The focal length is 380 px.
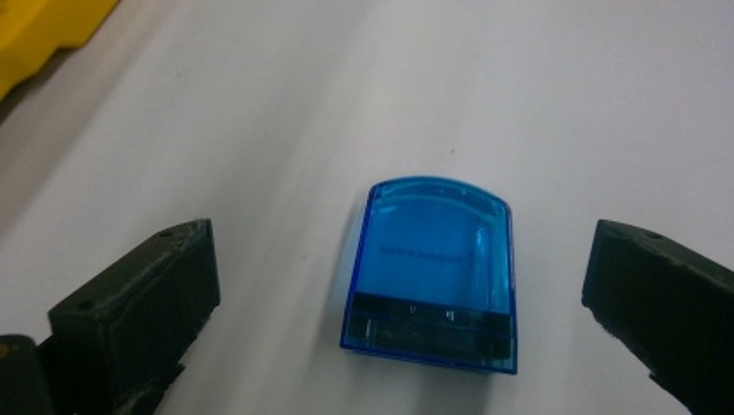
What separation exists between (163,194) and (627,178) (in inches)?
7.36

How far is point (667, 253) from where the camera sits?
0.07 meters

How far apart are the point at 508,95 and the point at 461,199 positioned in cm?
6.2

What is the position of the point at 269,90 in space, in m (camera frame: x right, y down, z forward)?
(-0.044, -0.052, 0.168)

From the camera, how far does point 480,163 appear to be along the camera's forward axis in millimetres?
154

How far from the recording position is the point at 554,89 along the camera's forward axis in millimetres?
168

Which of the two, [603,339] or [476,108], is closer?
[603,339]

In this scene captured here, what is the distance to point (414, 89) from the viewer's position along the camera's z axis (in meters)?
0.17

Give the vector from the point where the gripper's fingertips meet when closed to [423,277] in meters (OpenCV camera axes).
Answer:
(0.009, 0.016, 0.014)

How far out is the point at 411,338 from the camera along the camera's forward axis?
0.11 metres

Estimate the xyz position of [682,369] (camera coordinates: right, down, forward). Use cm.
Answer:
(5.8, 3.0, 6.9)

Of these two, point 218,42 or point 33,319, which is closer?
point 33,319

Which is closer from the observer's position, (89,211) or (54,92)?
(89,211)

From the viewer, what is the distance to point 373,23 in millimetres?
183

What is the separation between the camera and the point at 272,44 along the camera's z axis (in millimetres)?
178

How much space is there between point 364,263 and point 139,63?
0.14 meters

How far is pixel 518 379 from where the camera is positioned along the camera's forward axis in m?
0.12

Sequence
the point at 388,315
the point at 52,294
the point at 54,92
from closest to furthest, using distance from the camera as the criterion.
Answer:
the point at 388,315, the point at 52,294, the point at 54,92

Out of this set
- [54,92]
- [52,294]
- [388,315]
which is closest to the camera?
[388,315]

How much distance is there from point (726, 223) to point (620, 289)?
105 mm

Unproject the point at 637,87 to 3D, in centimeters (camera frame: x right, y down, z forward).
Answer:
(12.2, -5.5, 16.9)

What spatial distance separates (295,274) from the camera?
13.7cm

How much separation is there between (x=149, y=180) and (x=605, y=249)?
0.517 ft

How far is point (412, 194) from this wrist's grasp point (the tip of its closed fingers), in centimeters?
2.9

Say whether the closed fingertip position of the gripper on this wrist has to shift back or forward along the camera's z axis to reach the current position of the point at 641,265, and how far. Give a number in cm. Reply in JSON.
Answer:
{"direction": "back", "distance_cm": 3.7}

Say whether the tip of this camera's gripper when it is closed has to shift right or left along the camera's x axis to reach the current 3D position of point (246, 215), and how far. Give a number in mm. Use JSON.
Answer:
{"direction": "left", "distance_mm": 56}

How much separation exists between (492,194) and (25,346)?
14.0 cm
